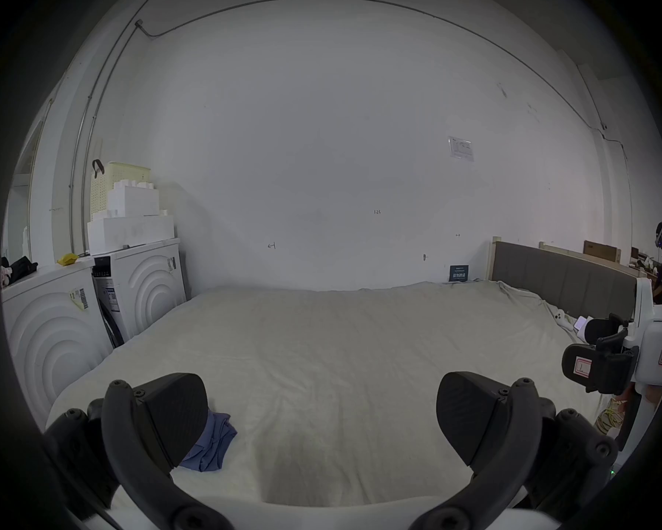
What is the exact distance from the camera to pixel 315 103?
1.065 metres

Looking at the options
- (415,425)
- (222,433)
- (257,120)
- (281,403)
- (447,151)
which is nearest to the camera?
(222,433)

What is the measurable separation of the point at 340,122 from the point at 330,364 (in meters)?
1.289

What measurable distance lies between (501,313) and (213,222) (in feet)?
5.480

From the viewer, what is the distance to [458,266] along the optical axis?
1335 mm

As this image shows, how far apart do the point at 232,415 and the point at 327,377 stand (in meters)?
0.251

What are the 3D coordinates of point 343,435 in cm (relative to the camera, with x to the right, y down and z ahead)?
(2.7, 32.6, 31.6)

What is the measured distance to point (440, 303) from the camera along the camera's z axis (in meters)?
0.941

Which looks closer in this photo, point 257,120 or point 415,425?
point 415,425

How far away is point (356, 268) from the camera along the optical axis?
1.282 m

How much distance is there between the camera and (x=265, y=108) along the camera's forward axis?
1048mm

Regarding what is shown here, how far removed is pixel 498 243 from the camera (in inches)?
47.48

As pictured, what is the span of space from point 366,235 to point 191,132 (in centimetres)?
138.3

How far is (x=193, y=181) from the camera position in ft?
3.637

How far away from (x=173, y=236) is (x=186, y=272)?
10.87 inches

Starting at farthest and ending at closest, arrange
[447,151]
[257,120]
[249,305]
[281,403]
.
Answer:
[447,151] > [257,120] > [249,305] > [281,403]

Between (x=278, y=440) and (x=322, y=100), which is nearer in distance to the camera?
(x=278, y=440)

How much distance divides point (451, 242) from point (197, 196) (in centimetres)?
172.4

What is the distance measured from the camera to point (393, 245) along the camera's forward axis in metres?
1.275

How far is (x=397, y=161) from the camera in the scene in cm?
117.8

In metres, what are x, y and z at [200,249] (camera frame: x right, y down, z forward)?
(-0.854, -0.105, 1.198)

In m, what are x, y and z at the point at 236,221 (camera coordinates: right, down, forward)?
(-0.579, -0.271, 1.183)

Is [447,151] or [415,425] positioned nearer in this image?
[415,425]
